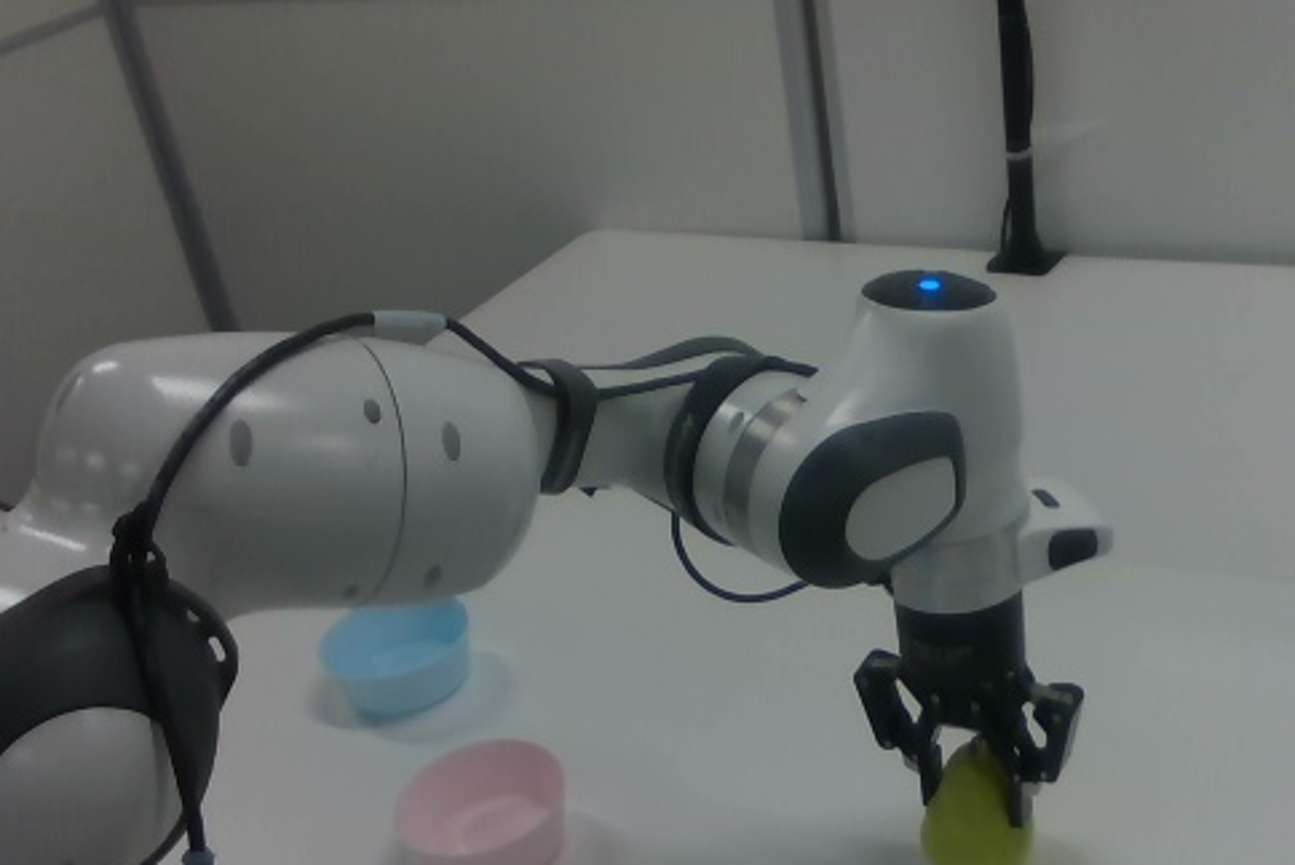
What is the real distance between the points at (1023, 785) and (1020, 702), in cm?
6.7
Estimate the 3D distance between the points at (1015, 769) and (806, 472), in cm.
28.7
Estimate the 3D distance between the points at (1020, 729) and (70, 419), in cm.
58.0
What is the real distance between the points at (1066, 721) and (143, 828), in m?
0.543
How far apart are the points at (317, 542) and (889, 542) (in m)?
0.298
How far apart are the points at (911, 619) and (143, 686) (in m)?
0.472
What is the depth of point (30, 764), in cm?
51.1
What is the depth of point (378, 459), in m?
0.613
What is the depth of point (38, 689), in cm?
51.5
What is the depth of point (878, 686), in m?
0.994
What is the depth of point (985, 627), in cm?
90.6
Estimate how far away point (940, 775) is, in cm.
103.4
